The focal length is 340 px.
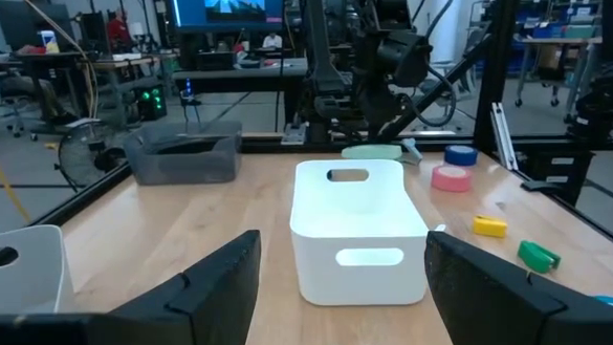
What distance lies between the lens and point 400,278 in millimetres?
304

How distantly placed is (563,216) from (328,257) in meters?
0.383

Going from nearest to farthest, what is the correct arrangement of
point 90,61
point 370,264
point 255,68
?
1. point 370,264
2. point 255,68
3. point 90,61

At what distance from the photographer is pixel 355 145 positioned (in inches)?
29.72

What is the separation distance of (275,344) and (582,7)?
5.899 m

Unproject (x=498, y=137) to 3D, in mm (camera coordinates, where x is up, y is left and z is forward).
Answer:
(71, -393, 691)

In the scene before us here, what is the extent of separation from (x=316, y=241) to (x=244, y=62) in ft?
3.274

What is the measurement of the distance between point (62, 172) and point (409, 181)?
2.768 metres

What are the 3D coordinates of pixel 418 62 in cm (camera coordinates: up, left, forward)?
(16.0, -16.4, 49.8)

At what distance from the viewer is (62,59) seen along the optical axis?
3.386 m

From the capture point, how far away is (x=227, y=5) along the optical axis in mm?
1157

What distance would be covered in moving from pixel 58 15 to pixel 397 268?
4.515m

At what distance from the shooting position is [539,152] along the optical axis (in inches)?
29.09

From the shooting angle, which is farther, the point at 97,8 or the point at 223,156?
the point at 97,8

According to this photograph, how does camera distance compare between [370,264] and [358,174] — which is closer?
[370,264]

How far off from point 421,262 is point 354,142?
0.489 m

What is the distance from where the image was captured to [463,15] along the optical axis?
410.7 cm

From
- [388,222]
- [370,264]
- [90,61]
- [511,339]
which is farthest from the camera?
[90,61]

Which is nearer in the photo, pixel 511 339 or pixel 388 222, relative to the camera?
pixel 511 339

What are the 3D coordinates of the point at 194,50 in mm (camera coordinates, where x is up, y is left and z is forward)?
(383, 354, 1080)

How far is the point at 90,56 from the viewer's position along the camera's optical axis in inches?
134.29

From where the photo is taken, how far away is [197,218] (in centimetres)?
49.3

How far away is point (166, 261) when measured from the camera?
39.9cm
